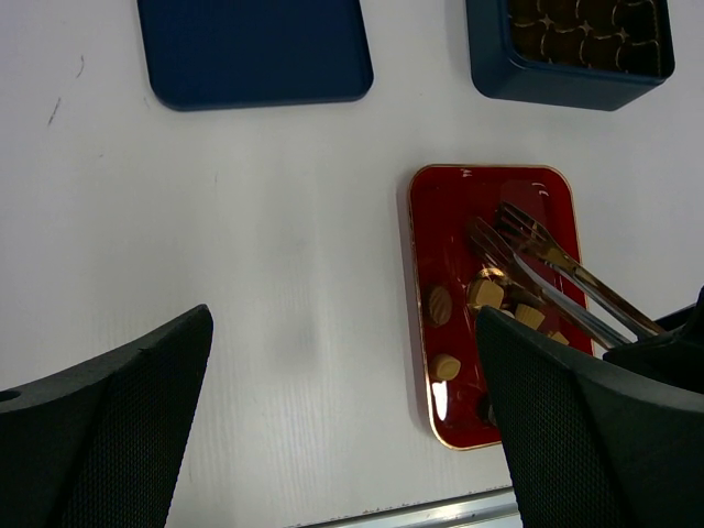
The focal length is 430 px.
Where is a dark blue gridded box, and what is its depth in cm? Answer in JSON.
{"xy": [583, 54], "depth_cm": 40.0}
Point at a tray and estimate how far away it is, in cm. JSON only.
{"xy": [448, 195], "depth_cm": 39.2}
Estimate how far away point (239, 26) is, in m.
0.363
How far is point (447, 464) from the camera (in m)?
0.362
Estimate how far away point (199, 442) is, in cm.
31.7
